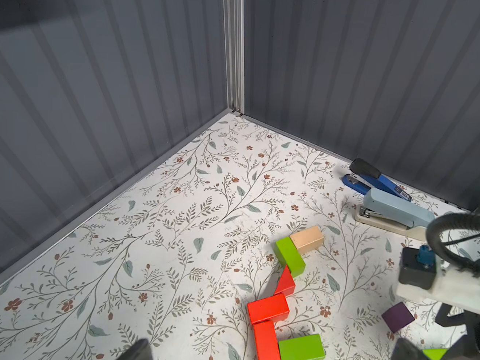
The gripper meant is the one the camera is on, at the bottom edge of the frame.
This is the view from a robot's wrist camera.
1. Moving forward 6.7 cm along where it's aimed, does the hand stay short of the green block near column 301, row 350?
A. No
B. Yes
B.
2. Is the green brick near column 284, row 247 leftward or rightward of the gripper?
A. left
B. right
B.
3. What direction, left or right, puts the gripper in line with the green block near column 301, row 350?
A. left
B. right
B.
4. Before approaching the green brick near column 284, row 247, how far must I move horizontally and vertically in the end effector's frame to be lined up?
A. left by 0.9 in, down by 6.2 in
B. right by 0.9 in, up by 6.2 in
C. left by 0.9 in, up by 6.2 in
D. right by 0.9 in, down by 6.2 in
D.
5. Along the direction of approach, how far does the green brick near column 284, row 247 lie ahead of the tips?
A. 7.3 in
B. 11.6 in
B.
